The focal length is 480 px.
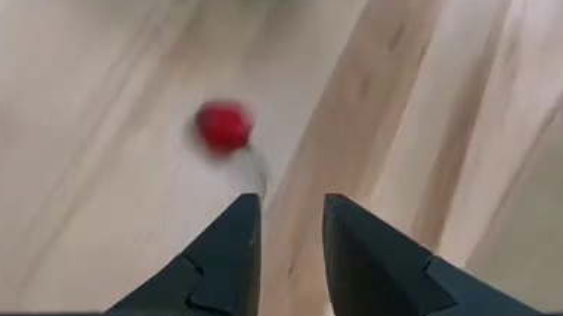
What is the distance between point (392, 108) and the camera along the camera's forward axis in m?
0.251

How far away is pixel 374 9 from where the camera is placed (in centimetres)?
26.2

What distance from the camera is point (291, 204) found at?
0.213 m

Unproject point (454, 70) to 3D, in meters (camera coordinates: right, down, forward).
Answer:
(0.099, -0.051, 0.277)

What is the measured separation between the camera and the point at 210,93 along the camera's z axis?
0.684 ft

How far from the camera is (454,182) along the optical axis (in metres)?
0.257

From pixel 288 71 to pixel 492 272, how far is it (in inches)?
5.74

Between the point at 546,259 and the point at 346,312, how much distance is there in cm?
22.3

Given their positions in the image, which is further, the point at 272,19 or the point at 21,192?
the point at 272,19

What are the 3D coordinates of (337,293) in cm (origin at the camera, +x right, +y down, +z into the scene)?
(1.1, 2.6, 9.4)

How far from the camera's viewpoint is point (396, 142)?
247 millimetres

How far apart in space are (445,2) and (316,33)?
98mm

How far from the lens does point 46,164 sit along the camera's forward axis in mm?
174

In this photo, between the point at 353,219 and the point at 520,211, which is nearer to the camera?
the point at 353,219

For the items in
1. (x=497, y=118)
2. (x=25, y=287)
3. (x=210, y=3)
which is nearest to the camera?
(x=25, y=287)

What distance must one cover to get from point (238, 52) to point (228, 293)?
0.170 m

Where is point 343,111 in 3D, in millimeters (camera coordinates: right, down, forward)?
(30, -23, 237)

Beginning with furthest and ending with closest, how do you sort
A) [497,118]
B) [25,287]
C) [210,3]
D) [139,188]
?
[497,118], [210,3], [139,188], [25,287]

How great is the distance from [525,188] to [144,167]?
0.210 metres

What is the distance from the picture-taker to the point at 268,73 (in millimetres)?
224

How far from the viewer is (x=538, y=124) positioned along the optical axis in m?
0.297

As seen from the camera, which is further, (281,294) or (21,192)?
(281,294)

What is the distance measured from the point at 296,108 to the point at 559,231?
0.552ft
